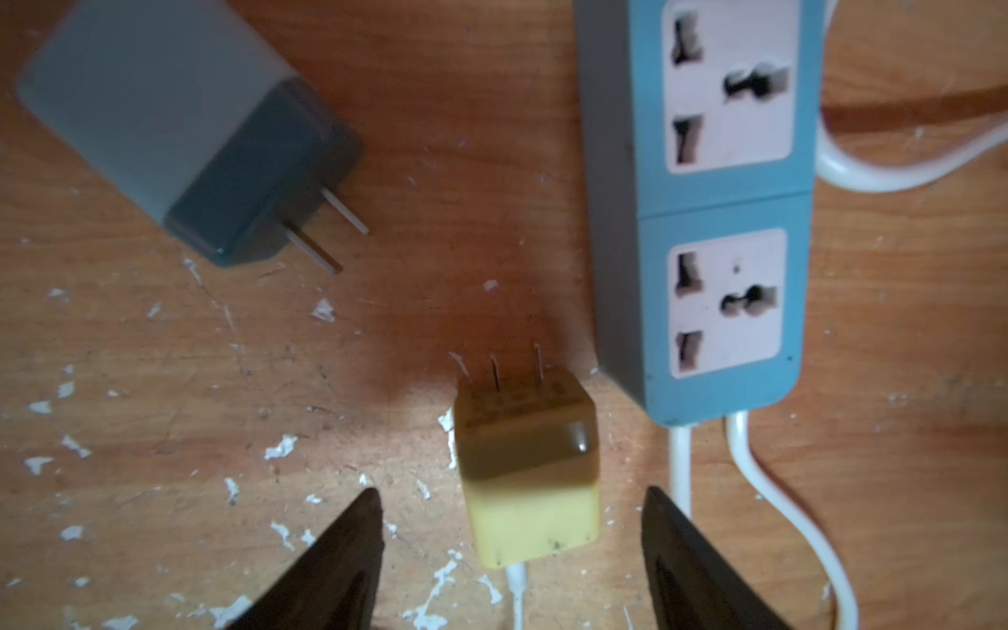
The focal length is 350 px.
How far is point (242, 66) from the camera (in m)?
0.068
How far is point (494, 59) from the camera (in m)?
0.099
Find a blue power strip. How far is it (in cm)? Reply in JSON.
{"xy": [698, 106], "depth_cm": 8.2}
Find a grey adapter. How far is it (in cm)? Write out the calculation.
Location: (159, 86)
Opposite edges: (142, 208), (278, 54)
Span in pixels = √((278 - 142)² + (208 - 54)²) = 205 px
Physical span ≈ 4.0 cm
Distance = focal length · physical span / span in pixels = 350 · 4.0 / 205 = 6.8 cm
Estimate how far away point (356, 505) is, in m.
0.085
